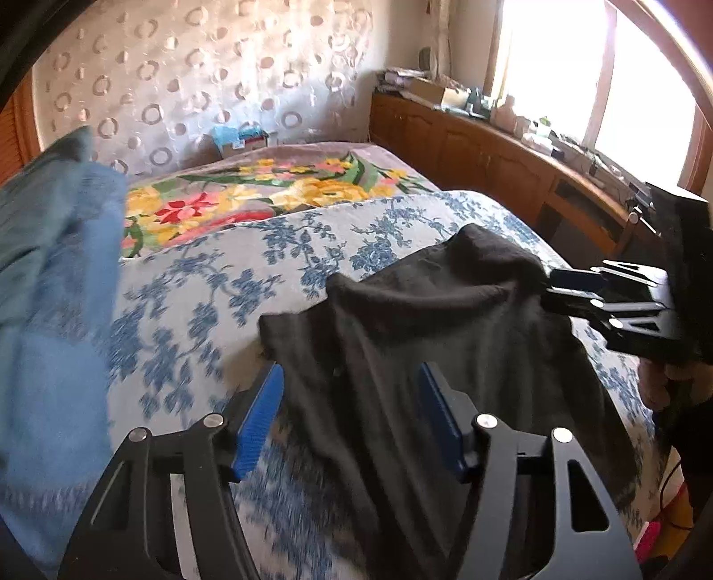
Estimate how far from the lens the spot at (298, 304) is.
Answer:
Depth: 19.6 cm.
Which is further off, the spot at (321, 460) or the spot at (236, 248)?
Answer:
I'd go with the spot at (236, 248).
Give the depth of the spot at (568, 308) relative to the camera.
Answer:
About 15.8 cm.
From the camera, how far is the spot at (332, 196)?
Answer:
The spot at (332, 196) sits about 85.6 cm away.
